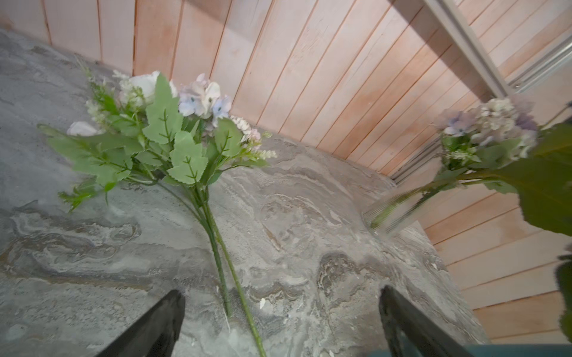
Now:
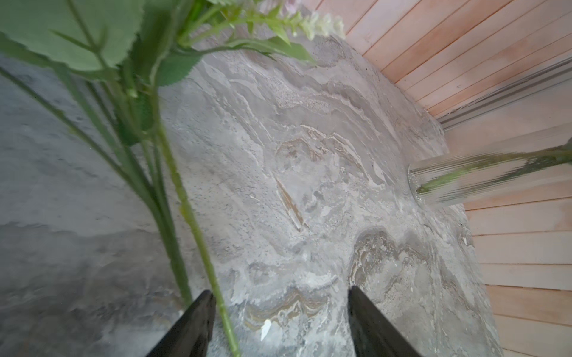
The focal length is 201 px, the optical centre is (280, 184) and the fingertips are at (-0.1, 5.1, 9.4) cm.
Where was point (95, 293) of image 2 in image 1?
[182, 273]
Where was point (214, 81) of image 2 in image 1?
[225, 179]
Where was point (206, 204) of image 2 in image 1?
[225, 236]
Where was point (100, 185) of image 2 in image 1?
[181, 228]
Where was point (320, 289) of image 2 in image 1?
[296, 286]
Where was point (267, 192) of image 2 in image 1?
[257, 230]
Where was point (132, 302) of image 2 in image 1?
[196, 279]
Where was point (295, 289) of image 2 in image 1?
[279, 284]
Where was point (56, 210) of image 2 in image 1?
[167, 239]
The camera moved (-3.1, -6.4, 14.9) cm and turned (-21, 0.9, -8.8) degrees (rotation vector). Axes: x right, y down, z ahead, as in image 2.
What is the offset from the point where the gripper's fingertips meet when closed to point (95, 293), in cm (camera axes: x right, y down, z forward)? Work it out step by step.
Same point in image 1: (182, 273)
Lens distortion: small
Corrected for the turn = (182, 273) rotated by (21, -0.9, 8.8) degrees = (179, 180)
Parallax in y = 180 - 293 = -113 px
Pixels from centre = 180 - 184 = -4 px
Depth = (focal length × move down - pixels from centre × move ahead) / parallax = (201 × (-6.4) - (-4) × 14.9) / (-113) = (-1286.4 - (-59.6)) / (-113) = -1226.8 / (-113) = 10.9 cm
Right of the camera ≈ -10.1 cm
Down from the camera ≈ 5.6 cm
From the fingertips = (right, down, depth) - fingertips = (-10.1, 5.6, 10.9) - (-0.1, 5.1, 9.4) = (-10.0, 0.5, 1.5) cm
Between the fingers? no
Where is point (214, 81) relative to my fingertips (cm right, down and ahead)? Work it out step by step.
Same point in image 1: (225, 179)
Lens distortion: small, but non-square pixels can throw off triangulation
Depth by eye ≈ 17.4 cm
Right of the camera ≈ -5.7 cm
Down from the camera ≈ -8.3 cm
From the fingertips = (right, down, depth) - fingertips = (-5.7, -8.3, 17.4) - (-0.1, 5.1, 9.4) = (-5.6, -13.4, 8.0) cm
Between the fingers? no
